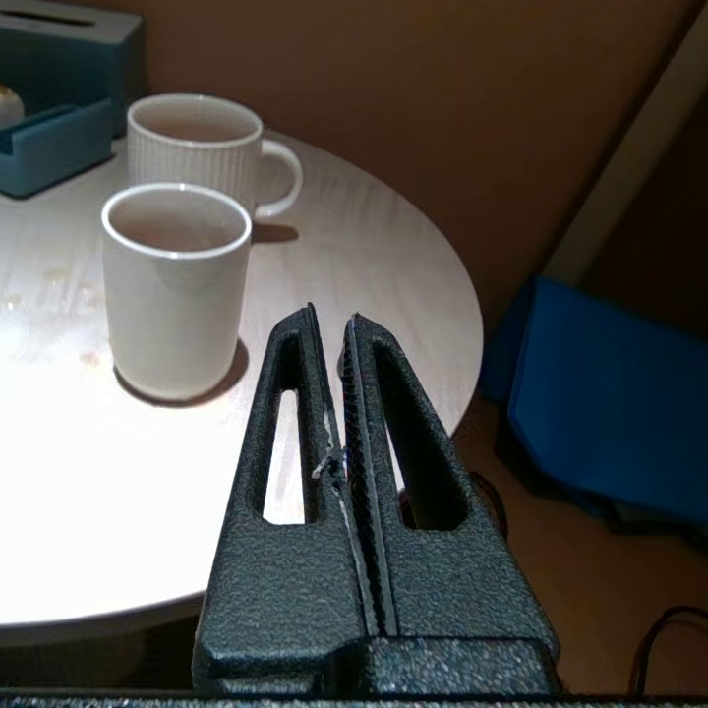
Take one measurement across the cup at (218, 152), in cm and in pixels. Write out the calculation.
Actual size ≈ 13.0 cm
Endpoints: (128, 129), (302, 175)
Size in pixels = √((302 - 128)² + (175 - 129)²) = 180 px
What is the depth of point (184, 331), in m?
0.314
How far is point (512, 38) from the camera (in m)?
0.669
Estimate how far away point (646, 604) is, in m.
0.656
